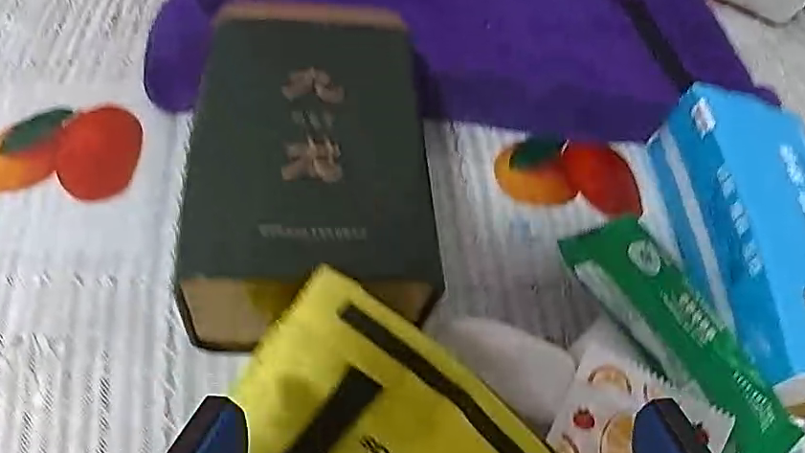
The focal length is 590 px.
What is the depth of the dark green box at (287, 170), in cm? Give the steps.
Actual span ≈ 7.8 cm
Edge pixels: (183, 184), (425, 153)
Span in pixels = √((425 − 183)² + (184 − 153)²) = 244 px
Depth = focal length × actual span ÷ span in pixels = 590 × 7.8 ÷ 244 = 18.9 cm
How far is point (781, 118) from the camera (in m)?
0.277
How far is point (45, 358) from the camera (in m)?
0.179
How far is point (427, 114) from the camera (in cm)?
27.9
